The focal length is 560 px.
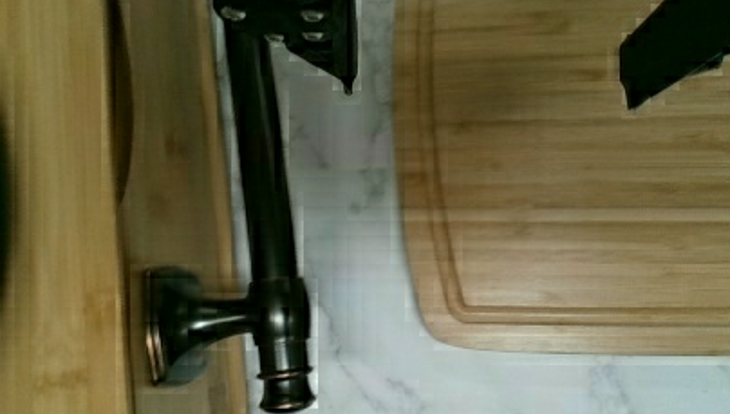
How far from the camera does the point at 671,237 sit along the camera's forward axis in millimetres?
295

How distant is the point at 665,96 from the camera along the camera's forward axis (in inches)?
12.06

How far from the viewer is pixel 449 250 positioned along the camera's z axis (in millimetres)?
309

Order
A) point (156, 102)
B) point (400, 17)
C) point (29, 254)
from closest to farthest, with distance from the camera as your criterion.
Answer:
point (29, 254) → point (156, 102) → point (400, 17)

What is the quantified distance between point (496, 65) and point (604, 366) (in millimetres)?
178

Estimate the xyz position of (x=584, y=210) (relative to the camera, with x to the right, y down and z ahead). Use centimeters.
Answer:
(12.0, 0.2, 30.3)

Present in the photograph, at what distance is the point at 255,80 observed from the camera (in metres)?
0.263

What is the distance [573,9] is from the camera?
1.049ft

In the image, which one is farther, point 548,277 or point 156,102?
point 548,277

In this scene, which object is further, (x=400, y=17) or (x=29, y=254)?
(x=400, y=17)

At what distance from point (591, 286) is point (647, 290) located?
1.13 inches

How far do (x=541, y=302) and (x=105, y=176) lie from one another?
220mm

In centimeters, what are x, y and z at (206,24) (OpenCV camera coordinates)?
(-9.8, -11.3, 34.8)

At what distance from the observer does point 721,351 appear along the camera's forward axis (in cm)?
28.8

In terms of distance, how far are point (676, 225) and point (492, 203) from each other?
0.097m

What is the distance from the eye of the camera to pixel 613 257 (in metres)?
0.298

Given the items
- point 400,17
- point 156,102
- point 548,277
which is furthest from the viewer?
point 400,17

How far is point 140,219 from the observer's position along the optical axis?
238 millimetres

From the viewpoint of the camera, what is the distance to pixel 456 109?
1.049 ft

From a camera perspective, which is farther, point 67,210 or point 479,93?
point 479,93

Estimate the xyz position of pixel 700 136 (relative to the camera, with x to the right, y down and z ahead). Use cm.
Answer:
(18.3, -3.8, 30.1)

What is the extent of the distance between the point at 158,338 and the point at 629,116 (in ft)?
0.868

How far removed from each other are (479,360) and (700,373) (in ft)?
0.383
